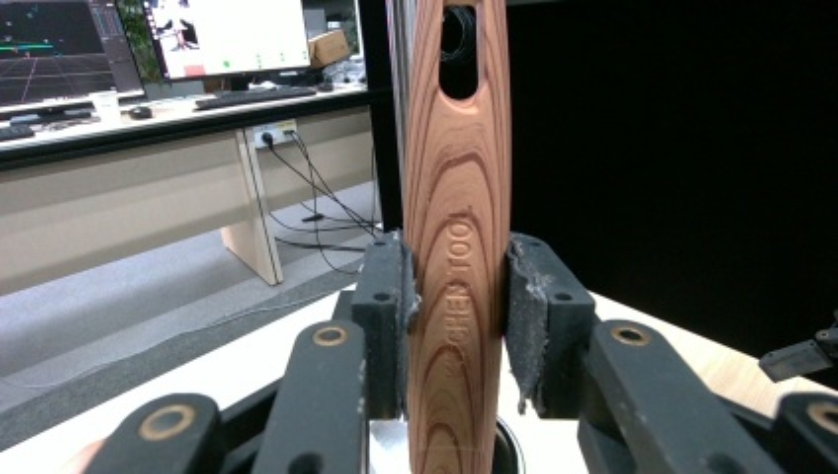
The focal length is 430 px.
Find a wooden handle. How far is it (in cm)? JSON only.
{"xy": [457, 129], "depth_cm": 8.9}
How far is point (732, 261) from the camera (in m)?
0.909
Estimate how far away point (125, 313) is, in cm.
157.9
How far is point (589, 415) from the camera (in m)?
0.072
